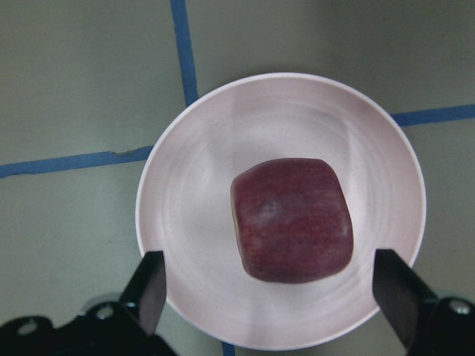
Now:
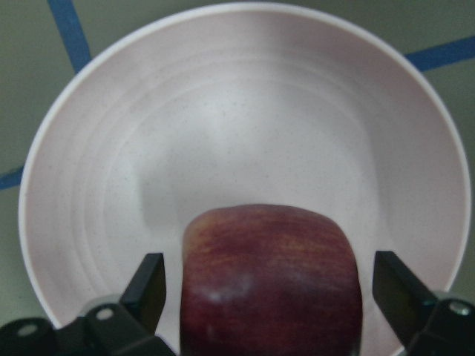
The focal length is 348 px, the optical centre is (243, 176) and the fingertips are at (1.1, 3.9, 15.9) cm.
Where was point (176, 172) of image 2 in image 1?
[235, 167]
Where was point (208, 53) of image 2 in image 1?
[272, 98]
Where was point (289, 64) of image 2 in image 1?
[319, 109]
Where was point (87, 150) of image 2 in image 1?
[184, 145]
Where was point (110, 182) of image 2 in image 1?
[192, 169]
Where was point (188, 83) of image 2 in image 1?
[255, 113]
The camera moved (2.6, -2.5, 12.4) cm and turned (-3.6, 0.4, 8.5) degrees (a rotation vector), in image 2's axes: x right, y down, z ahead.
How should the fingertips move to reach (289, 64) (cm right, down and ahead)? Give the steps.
In image 1: (319, 109)
Lens distortion: small, but the parallax is too slight for a reliable depth
Depth by eye ≈ 14.7 cm
Right of the camera = (x - centre x) * depth / focal length = (289 - 243) * 14.7 / 348 = 1.9 cm
Down from the camera = (y - centre y) * depth / focal length = (64 - 176) * 14.7 / 348 = -4.7 cm
From the fingertips = (right, down, depth) - fingertips = (1.9, -4.7, 14.7) - (1.1, 3.9, 15.9) = (0.8, -8.6, -1.2) cm
Would the fingertips close on that exact spot? no
